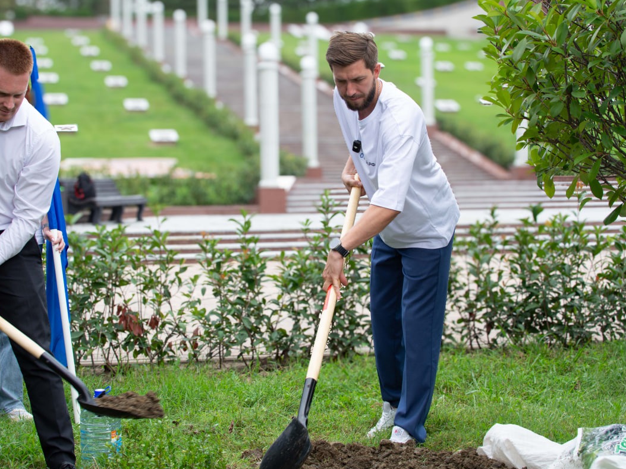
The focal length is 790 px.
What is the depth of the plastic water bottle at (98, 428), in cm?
335.0
